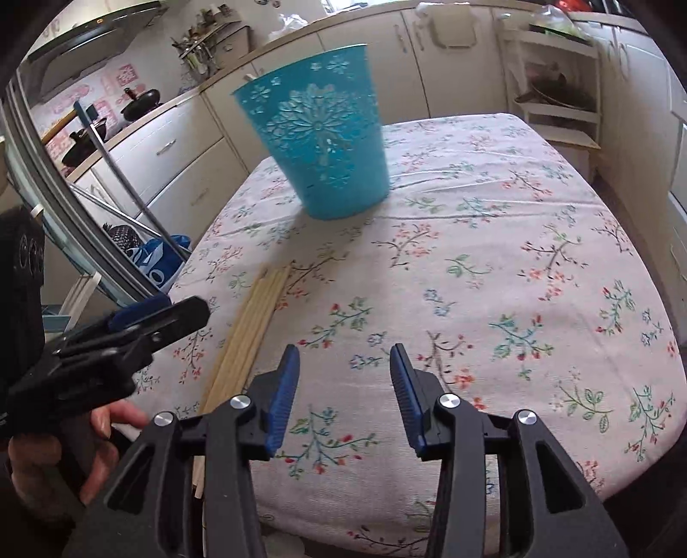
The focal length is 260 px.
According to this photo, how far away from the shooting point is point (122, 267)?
0.450 meters

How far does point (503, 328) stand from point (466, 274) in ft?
0.161

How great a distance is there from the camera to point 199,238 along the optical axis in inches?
47.41

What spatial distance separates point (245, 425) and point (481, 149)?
361mm

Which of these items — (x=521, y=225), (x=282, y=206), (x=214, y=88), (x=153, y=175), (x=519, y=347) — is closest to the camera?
(x=519, y=347)

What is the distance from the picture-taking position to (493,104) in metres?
0.800

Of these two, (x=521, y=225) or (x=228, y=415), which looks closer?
(x=228, y=415)

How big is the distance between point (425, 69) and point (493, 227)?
1.060 metres

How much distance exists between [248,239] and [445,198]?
22.2 centimetres

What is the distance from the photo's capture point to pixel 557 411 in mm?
92

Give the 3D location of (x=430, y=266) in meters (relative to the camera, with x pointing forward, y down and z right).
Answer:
(0.187, -0.015, 0.063)

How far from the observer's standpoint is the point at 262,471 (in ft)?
0.404

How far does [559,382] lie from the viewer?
0.101 metres

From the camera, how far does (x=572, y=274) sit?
136mm

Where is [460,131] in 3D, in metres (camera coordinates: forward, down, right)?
(0.316, -0.231, 0.171)

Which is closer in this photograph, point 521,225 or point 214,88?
point 521,225

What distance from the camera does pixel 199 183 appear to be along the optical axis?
1.167 meters

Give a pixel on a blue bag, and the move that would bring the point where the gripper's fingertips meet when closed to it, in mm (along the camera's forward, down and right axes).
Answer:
(155, 262), offset (467, -106, -532)
